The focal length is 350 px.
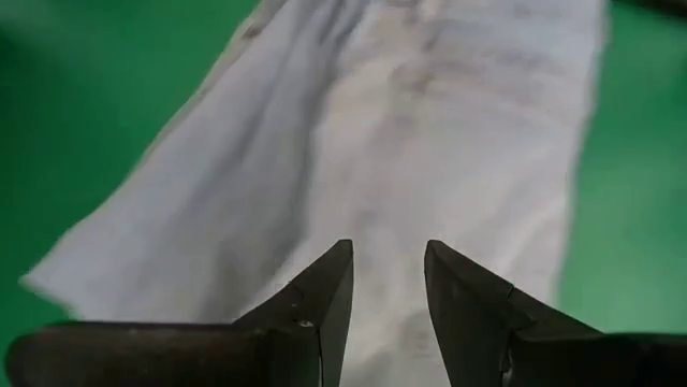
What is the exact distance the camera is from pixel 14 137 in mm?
232

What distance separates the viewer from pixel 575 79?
275mm

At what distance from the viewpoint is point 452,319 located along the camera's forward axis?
0.266 feet

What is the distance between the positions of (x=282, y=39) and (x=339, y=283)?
0.775 ft

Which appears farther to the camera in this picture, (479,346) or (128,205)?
(128,205)

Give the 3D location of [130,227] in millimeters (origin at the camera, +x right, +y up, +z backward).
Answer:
(-142, -20, -226)

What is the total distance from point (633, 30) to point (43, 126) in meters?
0.47

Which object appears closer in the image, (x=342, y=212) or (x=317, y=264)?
(x=317, y=264)

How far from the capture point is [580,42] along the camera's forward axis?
284 mm

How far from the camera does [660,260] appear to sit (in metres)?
0.26

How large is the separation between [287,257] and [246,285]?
0.105 ft

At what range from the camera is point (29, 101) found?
238 mm

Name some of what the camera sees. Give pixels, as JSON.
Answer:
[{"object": "pale denim", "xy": [408, 129]}]

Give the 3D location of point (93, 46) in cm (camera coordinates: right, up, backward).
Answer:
(-18.4, 10.9, -25.0)

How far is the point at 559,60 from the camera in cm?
27.6

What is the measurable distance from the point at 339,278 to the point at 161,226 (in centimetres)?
19.3

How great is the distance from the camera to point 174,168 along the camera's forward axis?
236mm
